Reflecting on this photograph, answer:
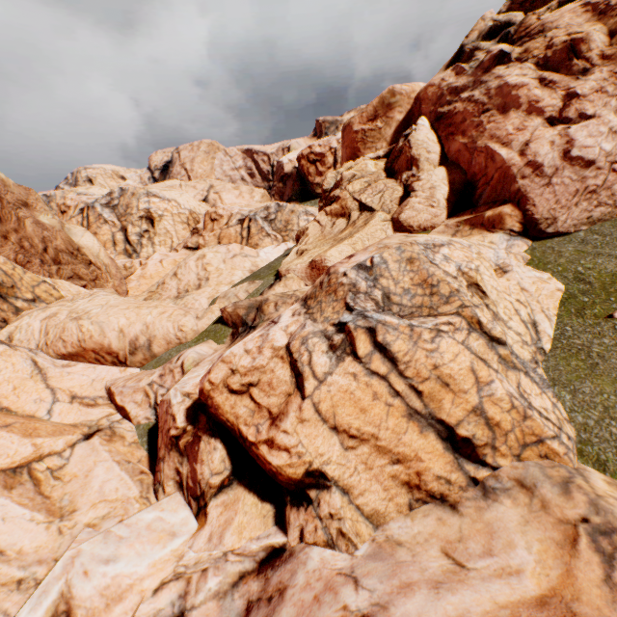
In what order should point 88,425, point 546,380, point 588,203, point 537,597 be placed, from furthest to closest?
point 88,425, point 588,203, point 546,380, point 537,597

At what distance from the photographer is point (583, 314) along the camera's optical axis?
608 centimetres

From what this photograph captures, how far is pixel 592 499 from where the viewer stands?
3916mm

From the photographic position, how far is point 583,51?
807cm

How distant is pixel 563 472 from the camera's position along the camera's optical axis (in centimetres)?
436

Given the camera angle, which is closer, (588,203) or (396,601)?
(396,601)

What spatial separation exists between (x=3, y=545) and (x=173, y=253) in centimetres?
3213

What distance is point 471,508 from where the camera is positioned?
14.5ft

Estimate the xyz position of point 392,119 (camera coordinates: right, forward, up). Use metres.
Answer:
(3.63, 13.27, 8.15)

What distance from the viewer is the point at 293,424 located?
4.84 meters

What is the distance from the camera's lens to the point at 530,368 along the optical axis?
5340mm

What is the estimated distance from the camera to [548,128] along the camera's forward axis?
7.93 m

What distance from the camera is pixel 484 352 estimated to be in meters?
5.06

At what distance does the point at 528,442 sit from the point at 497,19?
14.9 meters

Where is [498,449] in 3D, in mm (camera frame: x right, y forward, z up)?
(2881, 4668, -2137)

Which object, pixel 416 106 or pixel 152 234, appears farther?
pixel 152 234

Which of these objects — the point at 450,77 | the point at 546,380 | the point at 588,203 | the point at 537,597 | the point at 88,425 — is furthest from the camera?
the point at 450,77

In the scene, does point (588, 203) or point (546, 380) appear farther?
point (588, 203)

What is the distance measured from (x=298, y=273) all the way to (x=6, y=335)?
33.5 feet

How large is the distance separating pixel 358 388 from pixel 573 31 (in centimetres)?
1154

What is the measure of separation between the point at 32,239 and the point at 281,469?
830 inches

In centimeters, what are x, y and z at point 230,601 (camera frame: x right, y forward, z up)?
(-103, 409, -388)

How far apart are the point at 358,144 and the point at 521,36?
250 inches
